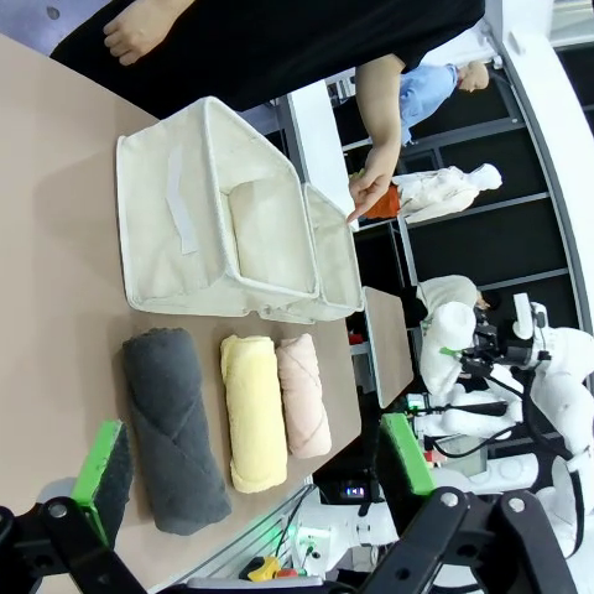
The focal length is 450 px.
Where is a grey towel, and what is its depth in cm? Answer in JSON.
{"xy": [175, 427], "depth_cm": 41.9}
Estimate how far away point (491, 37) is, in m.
3.666
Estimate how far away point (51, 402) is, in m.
0.365
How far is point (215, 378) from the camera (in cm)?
61.0
